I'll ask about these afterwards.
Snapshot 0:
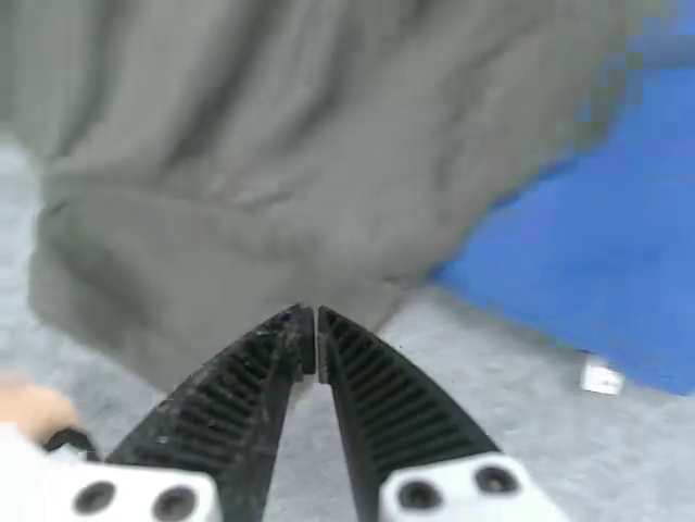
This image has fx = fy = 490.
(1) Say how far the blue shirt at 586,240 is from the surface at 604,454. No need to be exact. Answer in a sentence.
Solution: The estimated distance from the surface at 604,454 to the blue shirt at 586,240 is 14 cm.
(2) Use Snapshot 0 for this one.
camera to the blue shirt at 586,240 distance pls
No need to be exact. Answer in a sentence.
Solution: The range from the camera to the blue shirt at 586,240 is 18 cm.
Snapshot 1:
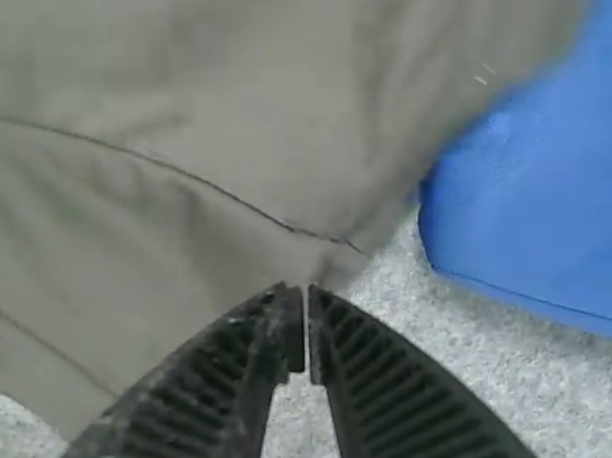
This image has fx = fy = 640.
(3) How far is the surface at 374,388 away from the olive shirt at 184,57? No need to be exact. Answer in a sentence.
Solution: Between the surface at 374,388 and the olive shirt at 184,57, the distance is 11 cm.
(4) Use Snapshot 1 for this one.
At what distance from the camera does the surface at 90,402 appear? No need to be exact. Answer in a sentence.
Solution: Looking through the camera, the surface at 90,402 is about 20 cm away.
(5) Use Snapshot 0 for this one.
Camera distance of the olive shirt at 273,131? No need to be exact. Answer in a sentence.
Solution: The picture puts the olive shirt at 273,131 at a depth of 17 cm.
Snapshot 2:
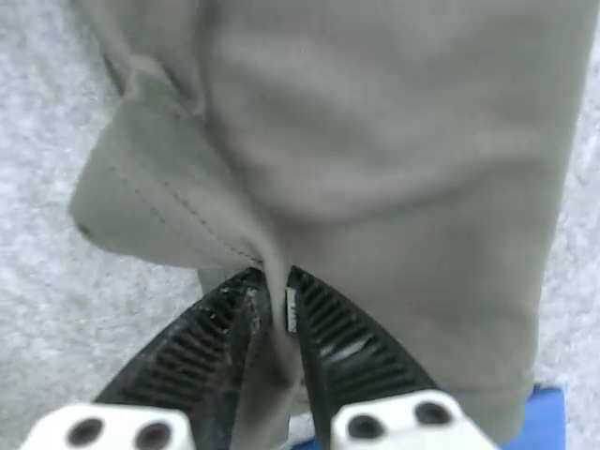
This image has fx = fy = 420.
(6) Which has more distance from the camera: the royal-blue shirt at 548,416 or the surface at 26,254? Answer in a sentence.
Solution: Between the royal-blue shirt at 548,416 and the surface at 26,254, the one that lies farther from the camera is the royal-blue shirt at 548,416.
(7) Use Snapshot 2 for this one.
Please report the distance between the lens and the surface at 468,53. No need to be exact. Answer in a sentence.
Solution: The surface at 468,53 appears at a camera distance of 13 cm.
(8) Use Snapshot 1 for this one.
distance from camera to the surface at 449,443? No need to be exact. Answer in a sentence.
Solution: The surface at 449,443 has a depth from the camera of 9 cm.
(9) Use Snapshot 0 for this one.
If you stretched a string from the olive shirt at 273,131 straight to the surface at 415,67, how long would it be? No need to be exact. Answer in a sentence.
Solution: As the crow flies, the olive shirt at 273,131 to the surface at 415,67 is 6 cm.
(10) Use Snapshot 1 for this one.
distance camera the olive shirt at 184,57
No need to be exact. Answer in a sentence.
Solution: The z-distance from the camera to the olive shirt at 184,57 is 17 cm.
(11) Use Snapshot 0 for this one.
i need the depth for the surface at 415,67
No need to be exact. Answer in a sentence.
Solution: In camera coordinates, the surface at 415,67 has a depth of 18 cm.
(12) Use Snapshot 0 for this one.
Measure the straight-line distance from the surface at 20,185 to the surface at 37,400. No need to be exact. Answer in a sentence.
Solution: The estimated distance from the surface at 37,400 to the surface at 20,185 is 9 cm.
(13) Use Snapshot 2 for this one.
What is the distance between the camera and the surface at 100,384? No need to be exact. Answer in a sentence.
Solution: The estimated depth of the surface at 100,384 from the camera is 19 cm.
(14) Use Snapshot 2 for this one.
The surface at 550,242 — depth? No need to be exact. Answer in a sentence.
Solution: The camera is separated from the surface at 550,242 by 15 cm.
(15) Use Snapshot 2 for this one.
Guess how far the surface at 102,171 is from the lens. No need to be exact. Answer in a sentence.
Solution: The estimated depth of the surface at 102,171 from the camera is 14 cm.
